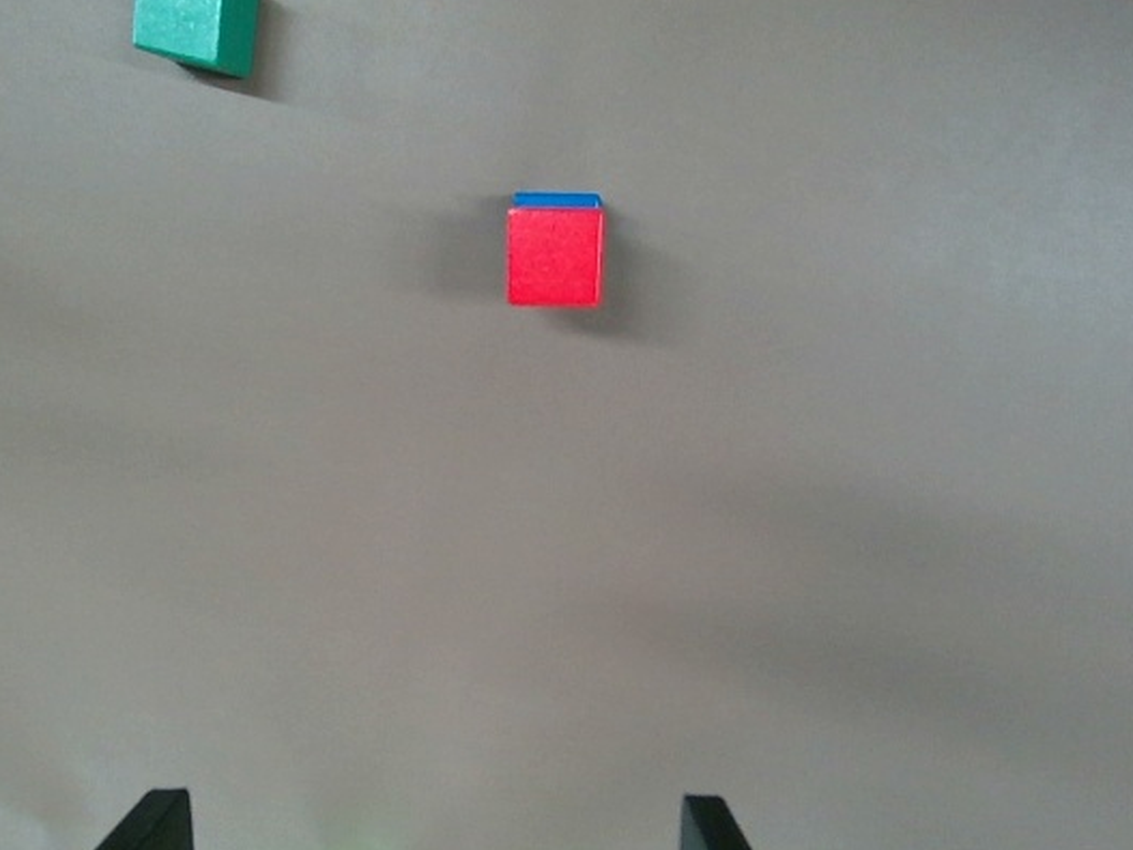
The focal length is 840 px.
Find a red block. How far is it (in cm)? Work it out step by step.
Position in the image: (555, 255)
Edge pixels: (555, 207), (555, 306)
Size in pixels = 306 - 207 = 99 px
Physical size ≈ 5.1 cm
Depth = focal length * physical size / size in pixels = 840 * 5.1 / 99 = 43.3 cm
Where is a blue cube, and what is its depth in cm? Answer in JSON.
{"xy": [555, 201], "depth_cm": 47.3}
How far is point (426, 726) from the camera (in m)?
0.652
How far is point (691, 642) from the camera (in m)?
0.610
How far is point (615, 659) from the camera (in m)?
0.620
